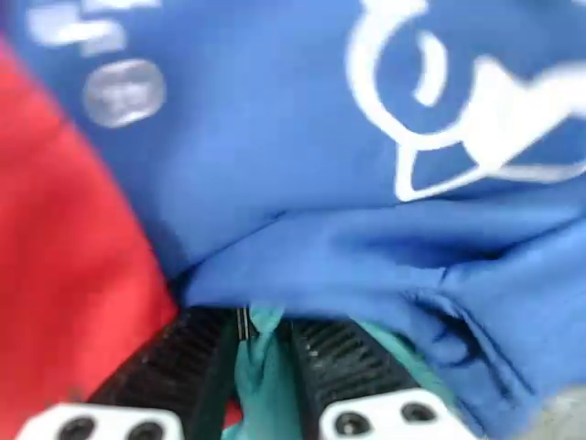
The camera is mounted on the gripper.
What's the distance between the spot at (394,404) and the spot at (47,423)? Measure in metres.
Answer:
My estimate is 0.060 m.
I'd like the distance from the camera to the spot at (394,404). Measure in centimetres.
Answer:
I'd say 7.5 cm.
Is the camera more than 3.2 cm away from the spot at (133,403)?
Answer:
Yes.
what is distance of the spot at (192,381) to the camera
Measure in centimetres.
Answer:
The camera is 8.5 cm from the spot at (192,381).
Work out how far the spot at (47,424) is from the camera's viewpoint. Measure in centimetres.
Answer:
Approximately 7.1 cm.
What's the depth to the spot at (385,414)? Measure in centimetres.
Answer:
Estimated at 7.3 cm.
